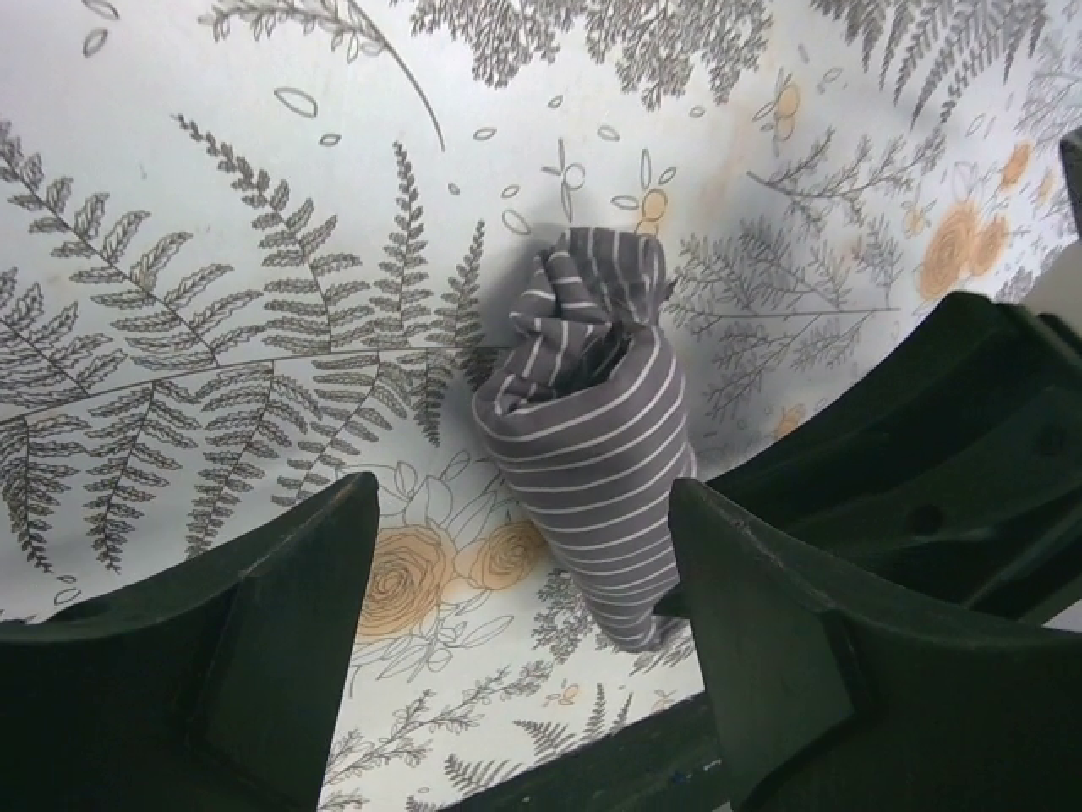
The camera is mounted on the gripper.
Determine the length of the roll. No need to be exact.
5 in
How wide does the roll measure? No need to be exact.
2 in
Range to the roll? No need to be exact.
6 in
